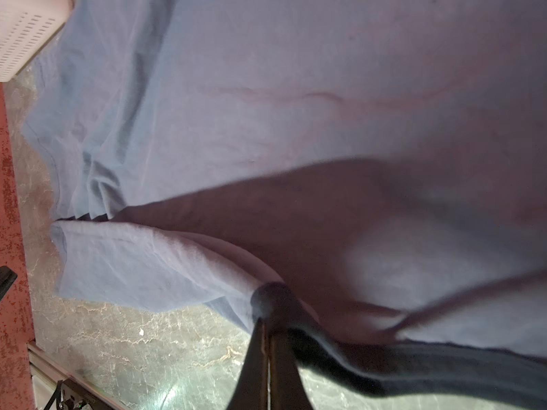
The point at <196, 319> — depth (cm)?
23.7 centimetres

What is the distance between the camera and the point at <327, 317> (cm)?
16.1 centimetres

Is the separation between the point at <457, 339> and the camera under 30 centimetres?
yes

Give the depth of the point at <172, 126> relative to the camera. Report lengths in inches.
8.7 inches

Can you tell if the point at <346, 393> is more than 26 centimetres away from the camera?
no

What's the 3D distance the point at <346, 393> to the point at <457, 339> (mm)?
84 millimetres

